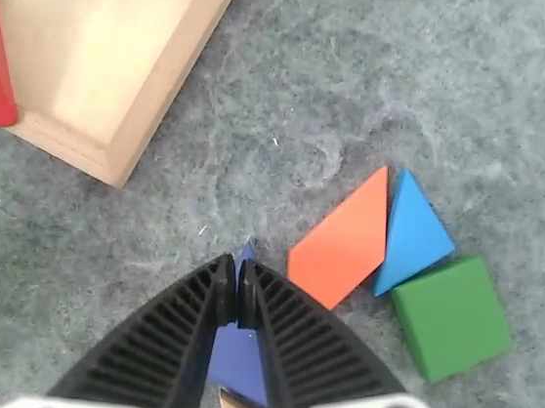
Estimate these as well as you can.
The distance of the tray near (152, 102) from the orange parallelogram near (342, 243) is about eighty-five millimetres.
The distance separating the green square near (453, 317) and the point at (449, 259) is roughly twenty-two millimetres.
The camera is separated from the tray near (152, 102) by one hundred fifty-six millimetres.
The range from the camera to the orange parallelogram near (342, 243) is one hundred sixty millimetres.
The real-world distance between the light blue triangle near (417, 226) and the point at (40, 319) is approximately one hundred forty millimetres.
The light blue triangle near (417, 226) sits one hundred sixty-two millimetres from the camera.
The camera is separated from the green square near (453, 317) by one hundred sixty millimetres.
